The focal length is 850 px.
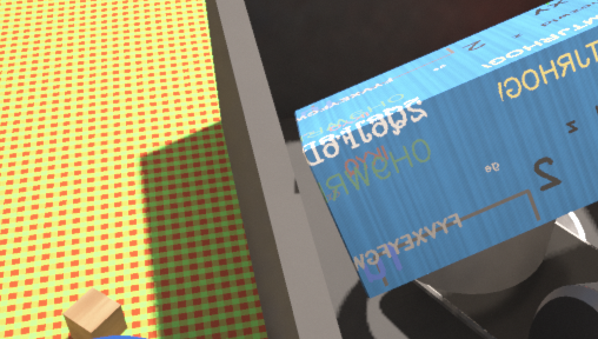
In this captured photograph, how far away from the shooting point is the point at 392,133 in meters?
0.324

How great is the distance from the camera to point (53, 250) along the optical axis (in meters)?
0.540

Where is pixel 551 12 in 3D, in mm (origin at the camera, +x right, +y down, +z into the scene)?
(110, -68, 363)

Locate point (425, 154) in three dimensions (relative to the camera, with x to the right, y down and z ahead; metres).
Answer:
(0.049, -0.006, 0.327)

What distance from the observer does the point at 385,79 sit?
1.230 feet

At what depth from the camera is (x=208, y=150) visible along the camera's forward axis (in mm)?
599

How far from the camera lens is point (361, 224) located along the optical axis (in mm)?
333

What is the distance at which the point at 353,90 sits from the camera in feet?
1.250

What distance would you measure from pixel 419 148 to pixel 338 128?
0.107ft

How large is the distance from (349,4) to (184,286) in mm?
208

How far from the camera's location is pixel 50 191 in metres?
0.576

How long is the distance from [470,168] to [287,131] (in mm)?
287

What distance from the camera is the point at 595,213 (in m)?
0.538

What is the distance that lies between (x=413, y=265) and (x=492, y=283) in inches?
3.96
